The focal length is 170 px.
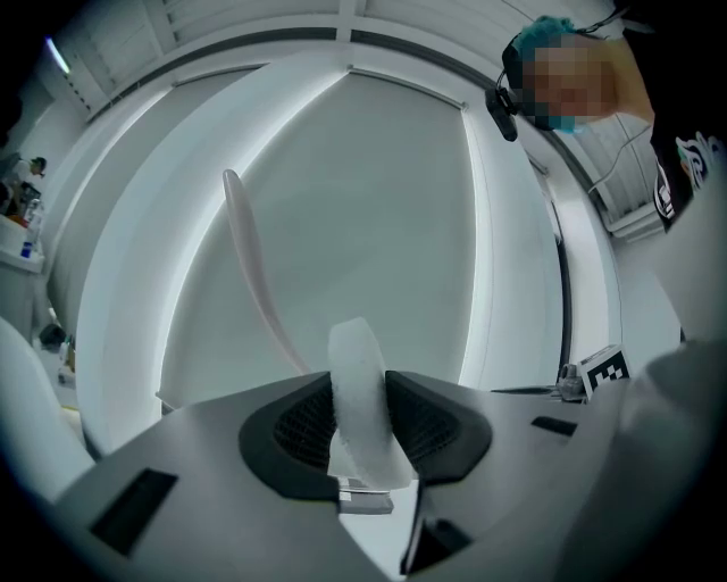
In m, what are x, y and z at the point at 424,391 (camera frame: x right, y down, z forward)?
(0.032, 0.053, 0.080)

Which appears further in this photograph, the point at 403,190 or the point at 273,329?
the point at 403,190

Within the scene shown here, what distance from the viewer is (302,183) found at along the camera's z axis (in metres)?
0.42

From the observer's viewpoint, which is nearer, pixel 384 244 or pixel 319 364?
pixel 319 364

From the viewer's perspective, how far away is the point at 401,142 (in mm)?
511

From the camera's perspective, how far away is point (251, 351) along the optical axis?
32.8cm

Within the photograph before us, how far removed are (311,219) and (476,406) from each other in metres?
0.45

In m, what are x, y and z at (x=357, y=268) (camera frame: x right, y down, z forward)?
(-0.013, -0.051, 0.397)

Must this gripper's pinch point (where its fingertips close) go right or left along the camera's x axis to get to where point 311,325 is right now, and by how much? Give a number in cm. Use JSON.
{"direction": "left", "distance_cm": 11.8}

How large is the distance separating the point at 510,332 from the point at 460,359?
141mm

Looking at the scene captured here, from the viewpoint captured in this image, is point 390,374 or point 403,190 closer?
point 390,374

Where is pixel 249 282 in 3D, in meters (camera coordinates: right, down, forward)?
(-0.259, -0.018, 0.352)

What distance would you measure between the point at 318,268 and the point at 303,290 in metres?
0.06

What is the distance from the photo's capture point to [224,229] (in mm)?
362

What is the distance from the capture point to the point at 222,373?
0.30 meters

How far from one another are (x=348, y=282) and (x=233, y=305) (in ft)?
0.89

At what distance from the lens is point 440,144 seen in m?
0.55

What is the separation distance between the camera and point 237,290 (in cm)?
34.6

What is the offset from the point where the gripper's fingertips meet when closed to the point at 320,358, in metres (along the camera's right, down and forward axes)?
(-0.098, 0.093, 0.239)

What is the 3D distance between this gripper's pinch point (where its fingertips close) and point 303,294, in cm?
29.6

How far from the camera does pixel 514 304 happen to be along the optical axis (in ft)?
1.10

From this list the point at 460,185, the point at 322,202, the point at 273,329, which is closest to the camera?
the point at 273,329

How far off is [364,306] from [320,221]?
0.24m

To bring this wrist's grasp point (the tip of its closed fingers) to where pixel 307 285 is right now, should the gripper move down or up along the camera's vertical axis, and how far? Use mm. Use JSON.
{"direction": "up", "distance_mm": 64}

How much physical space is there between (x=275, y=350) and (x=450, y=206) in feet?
2.07

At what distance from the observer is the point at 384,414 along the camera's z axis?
0.322 ft

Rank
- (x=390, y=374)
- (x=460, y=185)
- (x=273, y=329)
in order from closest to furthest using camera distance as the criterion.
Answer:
(x=390, y=374) → (x=273, y=329) → (x=460, y=185)
